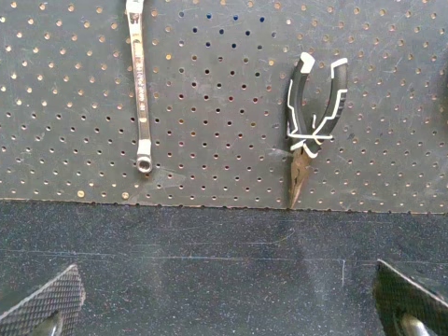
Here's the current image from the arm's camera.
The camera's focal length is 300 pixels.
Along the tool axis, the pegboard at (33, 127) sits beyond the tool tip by 23 centimetres.
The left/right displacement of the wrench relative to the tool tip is 10 centimetres left.
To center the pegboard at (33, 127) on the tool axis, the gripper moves 22 centimetres left and 3 centimetres down.
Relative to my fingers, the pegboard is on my left.
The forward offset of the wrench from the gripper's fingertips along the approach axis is 22 centimetres.
